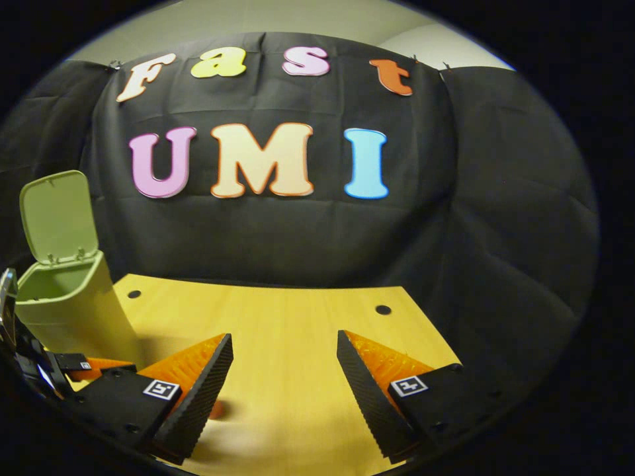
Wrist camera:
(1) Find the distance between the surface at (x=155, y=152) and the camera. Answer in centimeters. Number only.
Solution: 59
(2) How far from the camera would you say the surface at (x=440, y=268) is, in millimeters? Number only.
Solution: 901
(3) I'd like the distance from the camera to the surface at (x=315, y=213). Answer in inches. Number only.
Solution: 29
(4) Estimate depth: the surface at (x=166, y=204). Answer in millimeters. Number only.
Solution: 645
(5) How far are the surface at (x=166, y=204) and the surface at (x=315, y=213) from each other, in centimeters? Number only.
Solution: 55
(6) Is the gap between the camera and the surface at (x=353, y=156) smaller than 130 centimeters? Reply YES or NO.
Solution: YES
